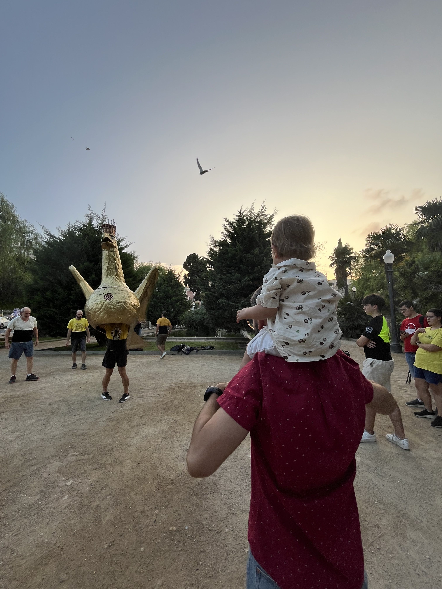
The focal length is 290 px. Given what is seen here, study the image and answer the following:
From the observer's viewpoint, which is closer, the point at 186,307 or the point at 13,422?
the point at 13,422

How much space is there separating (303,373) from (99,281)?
14967mm

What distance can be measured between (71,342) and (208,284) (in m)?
6.60

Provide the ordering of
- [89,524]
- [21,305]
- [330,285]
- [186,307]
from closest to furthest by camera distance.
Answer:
1. [330,285]
2. [89,524]
3. [21,305]
4. [186,307]

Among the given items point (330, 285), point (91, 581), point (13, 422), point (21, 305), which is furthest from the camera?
point (21, 305)

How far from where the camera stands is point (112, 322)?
5176 mm

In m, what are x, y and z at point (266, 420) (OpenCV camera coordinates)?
(0.15, 0.40, 0.91)

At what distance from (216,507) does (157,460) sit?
1.10m

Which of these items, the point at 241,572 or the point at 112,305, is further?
the point at 112,305

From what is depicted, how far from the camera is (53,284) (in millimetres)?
14000

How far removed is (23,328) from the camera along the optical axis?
7.42 m

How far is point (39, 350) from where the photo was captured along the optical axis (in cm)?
1365

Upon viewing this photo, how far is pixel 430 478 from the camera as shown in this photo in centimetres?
311

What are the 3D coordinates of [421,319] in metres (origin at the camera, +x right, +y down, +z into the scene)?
(3.68, 0.45, 5.24)

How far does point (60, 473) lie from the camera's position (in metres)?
3.30

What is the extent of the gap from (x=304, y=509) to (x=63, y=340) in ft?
66.4

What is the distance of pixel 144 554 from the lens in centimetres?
222

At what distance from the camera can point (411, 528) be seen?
244cm

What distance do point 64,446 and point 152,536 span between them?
7.25 ft

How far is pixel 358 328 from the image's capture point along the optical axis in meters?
15.0

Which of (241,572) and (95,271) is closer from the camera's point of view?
(241,572)

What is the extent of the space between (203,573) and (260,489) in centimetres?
173

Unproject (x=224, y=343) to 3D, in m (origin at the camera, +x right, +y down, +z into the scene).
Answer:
(0.22, 2.72, 15.95)
